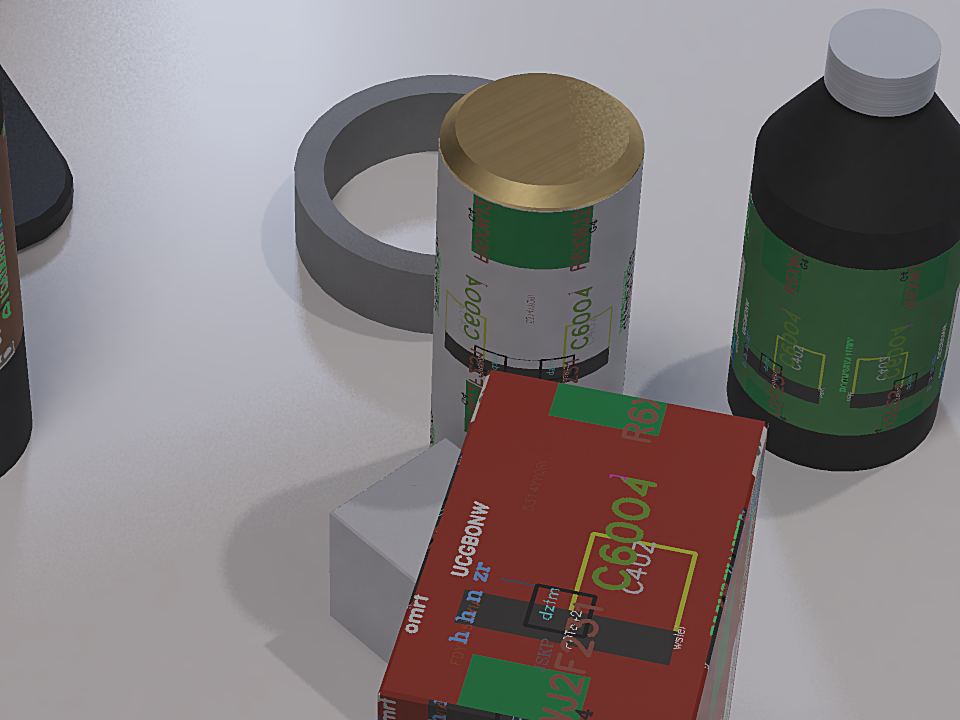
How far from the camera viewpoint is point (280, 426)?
0.928 meters

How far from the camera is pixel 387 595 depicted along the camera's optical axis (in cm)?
84.5

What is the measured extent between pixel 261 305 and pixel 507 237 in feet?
0.555

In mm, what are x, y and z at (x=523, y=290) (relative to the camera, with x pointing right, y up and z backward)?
(11, 18, -824)

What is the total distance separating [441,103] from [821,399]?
0.574ft

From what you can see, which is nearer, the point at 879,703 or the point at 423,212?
the point at 879,703

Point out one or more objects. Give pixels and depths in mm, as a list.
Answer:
- can (532, 240): 812 mm

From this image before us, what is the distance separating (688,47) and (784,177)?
0.202 meters

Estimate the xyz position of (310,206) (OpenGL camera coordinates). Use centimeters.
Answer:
(-5.1, 4.6, -96.2)

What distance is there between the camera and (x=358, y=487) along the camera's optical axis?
0.912 m

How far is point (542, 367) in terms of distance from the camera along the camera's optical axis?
84.3cm

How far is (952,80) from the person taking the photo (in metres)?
1.053

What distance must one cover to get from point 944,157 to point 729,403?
4.52 inches

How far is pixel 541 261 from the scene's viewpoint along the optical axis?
0.817 meters

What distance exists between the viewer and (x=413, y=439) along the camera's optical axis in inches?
36.46

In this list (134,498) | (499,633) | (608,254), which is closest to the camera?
(499,633)

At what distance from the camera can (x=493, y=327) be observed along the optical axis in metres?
0.836

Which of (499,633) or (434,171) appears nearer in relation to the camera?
(499,633)
